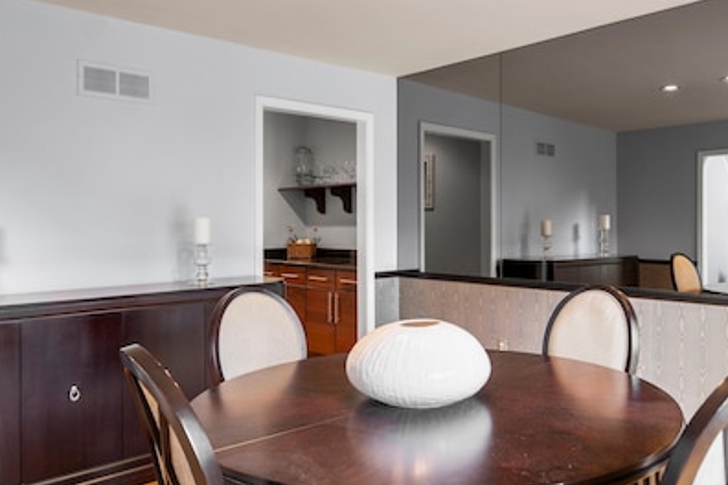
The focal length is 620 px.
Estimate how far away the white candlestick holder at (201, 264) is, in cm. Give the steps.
Edges: (201, 243), (201, 285)
Physical span ≈ 24.6 cm
Span in pixels = 285 - 243 = 42 px
Distance from the camera = focal length · physical span / span in pixels = 620 · 24.6 / 42 = 363.1 cm
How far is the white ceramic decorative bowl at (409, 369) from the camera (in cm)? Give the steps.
Edges: (345, 364), (491, 364)
Physical span ≈ 37.3 cm
Span in pixels = 491 - 345 = 146 px
Distance from the camera = focal length · physical span / span in pixels = 620 · 37.3 / 146 = 158.4 cm
